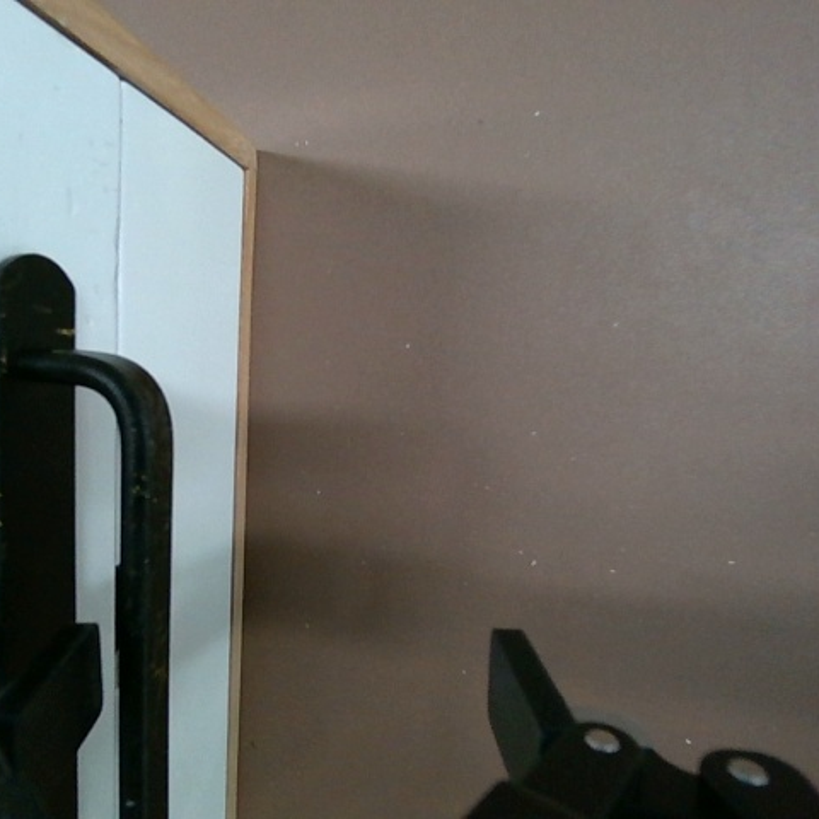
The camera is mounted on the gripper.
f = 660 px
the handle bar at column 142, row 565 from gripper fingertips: 5.1 cm
